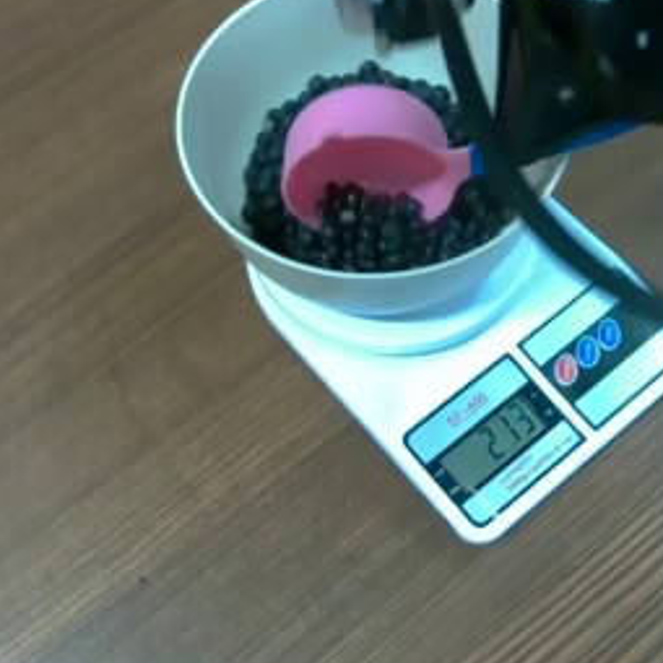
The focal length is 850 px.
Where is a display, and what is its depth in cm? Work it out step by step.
Pixel: (513, 425)
Edges: (454, 476), (534, 409)
Size in the image = √((534 − 454)² + (476 − 409)²) = 104 px
Real size ≈ 4.9 cm
Depth = focal length × real size / size in the image = 850 × 4.9 / 104 = 40.0 cm
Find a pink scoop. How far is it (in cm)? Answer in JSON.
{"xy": [367, 136], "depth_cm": 35.3}
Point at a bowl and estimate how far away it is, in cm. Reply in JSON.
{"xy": [282, 42], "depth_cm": 38.8}
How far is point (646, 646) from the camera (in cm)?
37.5
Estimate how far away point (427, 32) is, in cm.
24.9
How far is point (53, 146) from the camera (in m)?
0.47
